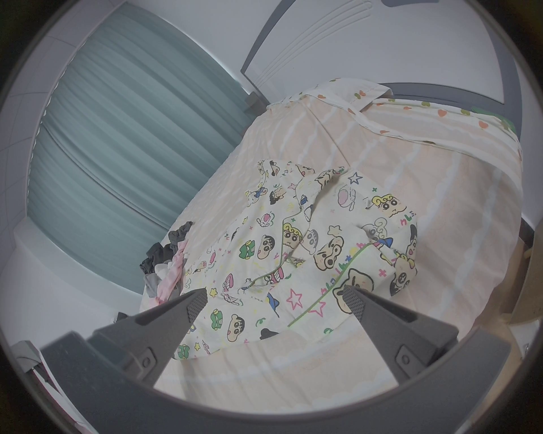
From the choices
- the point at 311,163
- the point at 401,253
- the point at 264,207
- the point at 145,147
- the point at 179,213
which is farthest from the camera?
the point at 179,213

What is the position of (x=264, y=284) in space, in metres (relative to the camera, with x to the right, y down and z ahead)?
(-0.013, 0.121, 0.249)

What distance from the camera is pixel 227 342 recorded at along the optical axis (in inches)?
8.18

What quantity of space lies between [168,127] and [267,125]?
1256 millimetres

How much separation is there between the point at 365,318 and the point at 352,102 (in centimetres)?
50.7

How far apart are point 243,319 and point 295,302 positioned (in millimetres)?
122

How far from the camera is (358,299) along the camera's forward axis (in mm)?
69

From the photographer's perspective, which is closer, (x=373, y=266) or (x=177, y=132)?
(x=373, y=266)

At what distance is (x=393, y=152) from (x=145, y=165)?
1816 mm

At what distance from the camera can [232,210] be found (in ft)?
1.649

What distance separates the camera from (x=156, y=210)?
139.4cm

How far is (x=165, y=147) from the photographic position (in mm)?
1160

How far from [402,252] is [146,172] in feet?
6.032

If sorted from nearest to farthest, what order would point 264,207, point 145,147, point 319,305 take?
1. point 319,305
2. point 264,207
3. point 145,147

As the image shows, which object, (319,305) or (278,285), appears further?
(278,285)

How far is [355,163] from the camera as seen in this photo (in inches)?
9.78

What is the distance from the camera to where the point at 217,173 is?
42.66 inches

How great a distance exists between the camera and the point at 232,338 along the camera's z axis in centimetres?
20.8

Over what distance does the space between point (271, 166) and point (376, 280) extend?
336mm

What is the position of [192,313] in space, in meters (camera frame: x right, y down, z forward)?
(-0.046, 0.056, 0.070)

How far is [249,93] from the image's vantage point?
3.792 ft

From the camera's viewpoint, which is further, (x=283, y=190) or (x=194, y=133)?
(x=194, y=133)

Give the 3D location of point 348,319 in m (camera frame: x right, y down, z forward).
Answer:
(0.090, 0.120, 0.137)
